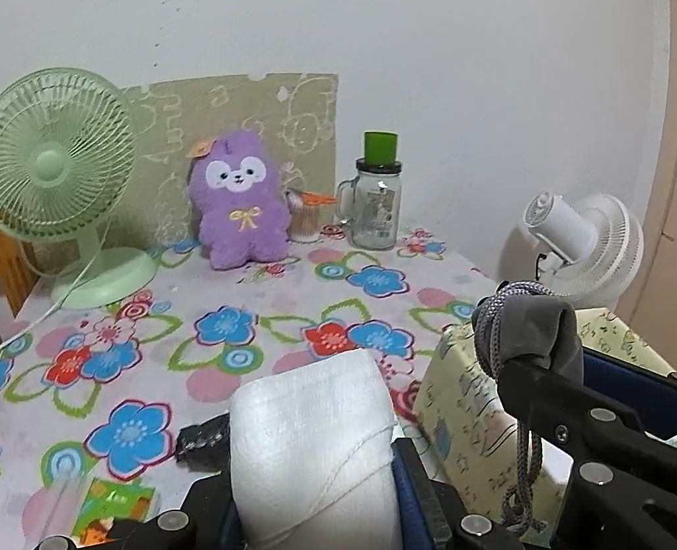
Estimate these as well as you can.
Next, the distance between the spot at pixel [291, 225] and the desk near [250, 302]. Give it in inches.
8.1
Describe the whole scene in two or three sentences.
A surface covered in a bright flower-patterned cloth stands against a pale wall, with a light green fan, a purple plush toy and a handled glass jar toward the back. A white fan and a pale yellow patterned box are on the right. Black gripper parts, one wrapped in white fabric, fill the foreground.
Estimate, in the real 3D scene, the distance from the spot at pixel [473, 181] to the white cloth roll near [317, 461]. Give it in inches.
33.5
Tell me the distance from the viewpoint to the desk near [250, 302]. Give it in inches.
19.9
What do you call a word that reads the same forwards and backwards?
A palindrome
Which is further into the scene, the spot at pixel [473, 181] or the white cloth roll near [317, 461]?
spot at pixel [473, 181]
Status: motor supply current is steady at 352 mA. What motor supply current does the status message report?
The reported motor supply current is 352 mA.
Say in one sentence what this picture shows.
A robot gripper with fabric-wrapped fingers reaches over a surface with a floral cover, where a fan, a plush toy and a glass jar stand.
